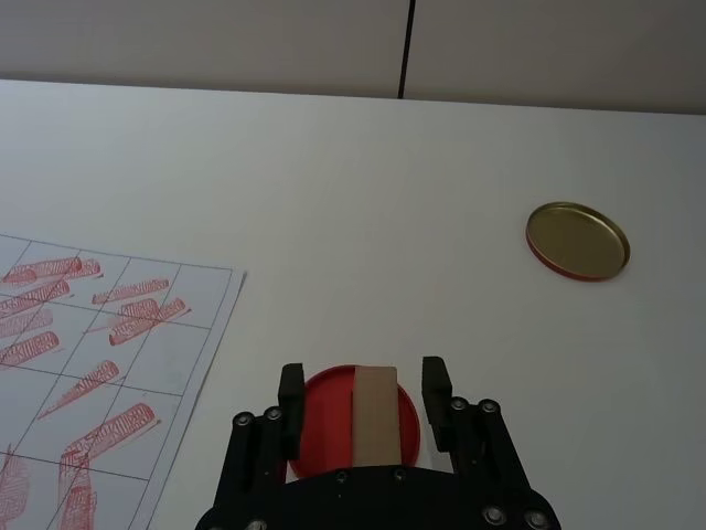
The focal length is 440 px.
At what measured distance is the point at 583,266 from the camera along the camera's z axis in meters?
0.290

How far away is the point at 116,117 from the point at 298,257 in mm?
207

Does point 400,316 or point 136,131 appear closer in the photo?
point 400,316

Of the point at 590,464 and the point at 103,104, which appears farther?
the point at 103,104

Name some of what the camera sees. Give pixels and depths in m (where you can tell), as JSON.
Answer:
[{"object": "white worktop", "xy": [332, 178], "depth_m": 0.323}, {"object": "small tan wooden stamp", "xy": [374, 414]}]

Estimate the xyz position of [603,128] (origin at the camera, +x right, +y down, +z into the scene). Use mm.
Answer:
(219, -120, 379)

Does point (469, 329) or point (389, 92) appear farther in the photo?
point (389, 92)

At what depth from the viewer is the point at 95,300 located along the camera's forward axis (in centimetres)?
25.9

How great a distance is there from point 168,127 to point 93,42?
110 millimetres

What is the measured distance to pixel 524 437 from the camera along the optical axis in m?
0.230

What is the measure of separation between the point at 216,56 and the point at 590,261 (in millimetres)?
341

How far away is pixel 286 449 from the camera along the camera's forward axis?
5.45 inches

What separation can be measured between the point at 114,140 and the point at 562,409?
36.3cm

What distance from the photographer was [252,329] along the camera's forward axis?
0.254 meters

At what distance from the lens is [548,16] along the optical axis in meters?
0.345

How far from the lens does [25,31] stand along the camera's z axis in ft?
1.182

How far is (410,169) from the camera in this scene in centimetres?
33.3

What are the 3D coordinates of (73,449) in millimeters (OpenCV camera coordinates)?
(-141, 92, 215)
